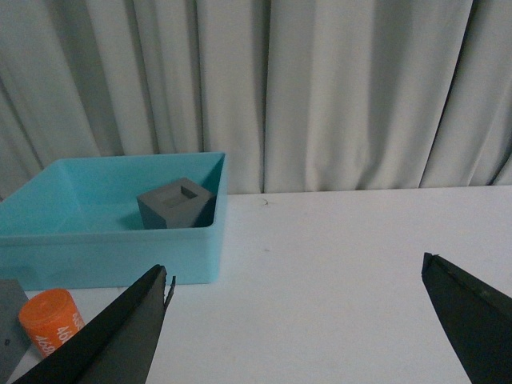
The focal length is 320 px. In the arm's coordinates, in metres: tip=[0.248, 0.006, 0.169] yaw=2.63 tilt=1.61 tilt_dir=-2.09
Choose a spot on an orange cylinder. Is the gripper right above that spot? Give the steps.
Orange cylinder: at (52, 320)
Spot straight below the gripper: below the image
Gap right in the image ≈ -0.212 m
Gap up in the image ≈ 0.136 m
Image right, in the arm's axes = (cos(yaw), sin(yaw)) = (cos(2.63), sin(2.63)) = (-0.872, 0.490)
Image up, in the arm's axes = (-sin(yaw), cos(yaw)) = (-0.490, -0.872)
Move = gap right * image right + gap up * image up = -0.212 * (-0.872, 0.490) + 0.136 * (-0.490, -0.872) = (0.118, -0.222) m
Goal = tip + move = (0.248, 0.006) + (0.118, -0.222) = (0.366, -0.216) m
Length of the move = sqrt(0.118^2 + (-0.222)^2) = 0.251 m
Lined up (within 0.02 m)? 0.251 >= 0.02, so no
